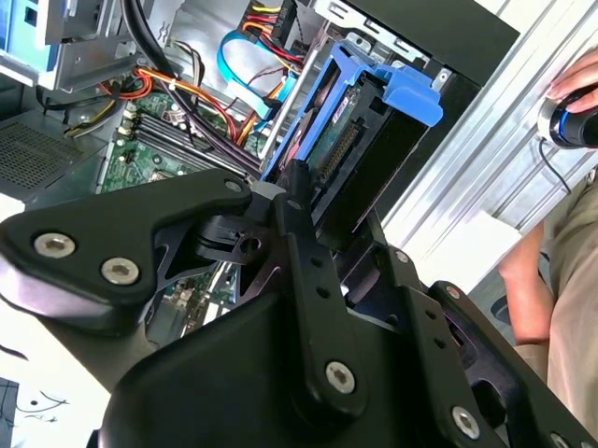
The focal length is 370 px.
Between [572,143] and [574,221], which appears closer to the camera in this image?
[572,143]

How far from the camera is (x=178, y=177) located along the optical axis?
0.333 ft

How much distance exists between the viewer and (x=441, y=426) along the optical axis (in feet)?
0.214

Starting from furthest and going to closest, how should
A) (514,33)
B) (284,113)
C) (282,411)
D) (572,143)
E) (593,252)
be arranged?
(593,252), (572,143), (284,113), (514,33), (282,411)

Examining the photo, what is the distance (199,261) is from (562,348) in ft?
2.250

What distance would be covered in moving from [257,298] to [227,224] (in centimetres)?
3.2

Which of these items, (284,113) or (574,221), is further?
(574,221)

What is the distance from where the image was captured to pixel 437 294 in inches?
4.58

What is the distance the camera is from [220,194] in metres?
0.104

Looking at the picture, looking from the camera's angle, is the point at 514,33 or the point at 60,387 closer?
the point at 60,387

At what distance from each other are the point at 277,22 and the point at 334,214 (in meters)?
0.142

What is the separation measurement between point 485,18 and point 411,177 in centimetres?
10.6

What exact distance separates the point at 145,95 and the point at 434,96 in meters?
0.332

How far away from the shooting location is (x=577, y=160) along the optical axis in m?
0.438

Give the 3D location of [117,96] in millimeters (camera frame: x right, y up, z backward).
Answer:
(-176, 122, -358)

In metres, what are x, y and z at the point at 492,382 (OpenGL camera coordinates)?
(0.052, -0.043, -0.097)

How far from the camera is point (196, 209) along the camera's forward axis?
9.5cm

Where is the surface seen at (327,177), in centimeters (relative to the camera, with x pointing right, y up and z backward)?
(1.1, 1.6, -13.5)

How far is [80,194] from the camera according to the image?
16.49 inches

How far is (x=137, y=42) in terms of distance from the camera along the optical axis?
27.9 centimetres

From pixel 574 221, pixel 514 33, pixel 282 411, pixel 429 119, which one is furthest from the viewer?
pixel 574 221

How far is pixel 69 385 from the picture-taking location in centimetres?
6.3

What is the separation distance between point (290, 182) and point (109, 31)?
0.250 metres
